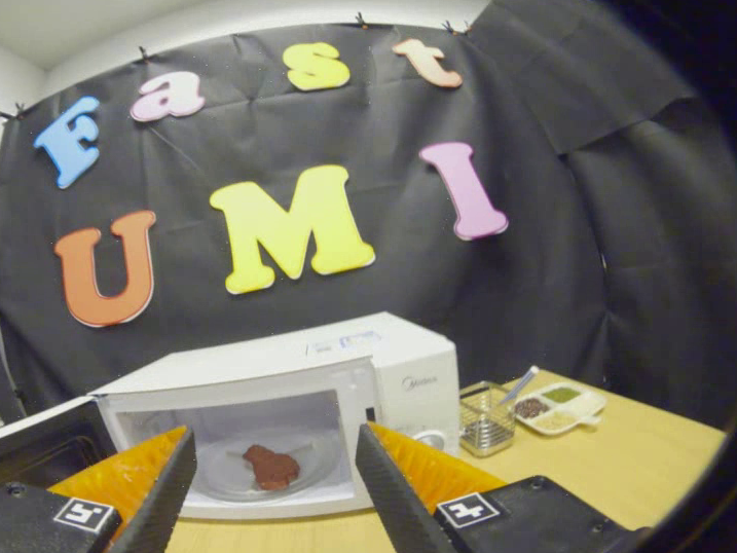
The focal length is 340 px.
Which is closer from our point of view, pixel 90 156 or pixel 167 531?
pixel 167 531

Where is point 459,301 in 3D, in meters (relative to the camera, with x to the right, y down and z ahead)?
(0.233, 0.066, 0.807)

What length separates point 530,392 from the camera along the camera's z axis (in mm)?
620

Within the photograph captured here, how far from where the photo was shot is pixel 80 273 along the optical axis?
0.563 meters

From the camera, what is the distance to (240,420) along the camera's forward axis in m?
0.528

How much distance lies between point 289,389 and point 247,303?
0.432 m

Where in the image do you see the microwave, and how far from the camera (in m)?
(320, 376), 0.329 m

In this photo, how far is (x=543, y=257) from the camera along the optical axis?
88.0 centimetres

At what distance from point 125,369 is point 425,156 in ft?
3.204

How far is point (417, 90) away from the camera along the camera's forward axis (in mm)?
887

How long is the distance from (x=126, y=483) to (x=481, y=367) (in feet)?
2.762

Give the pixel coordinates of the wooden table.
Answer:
(638,458)

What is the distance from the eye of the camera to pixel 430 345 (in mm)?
349

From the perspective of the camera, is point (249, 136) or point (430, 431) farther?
point (249, 136)

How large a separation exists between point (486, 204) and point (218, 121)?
77.1 centimetres

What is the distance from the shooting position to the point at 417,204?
2.689 feet

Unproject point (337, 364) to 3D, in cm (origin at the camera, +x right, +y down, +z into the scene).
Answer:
(-2.9, 10.3, 33.3)

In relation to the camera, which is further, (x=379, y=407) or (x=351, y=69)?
(x=351, y=69)

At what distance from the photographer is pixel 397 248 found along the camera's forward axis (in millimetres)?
793
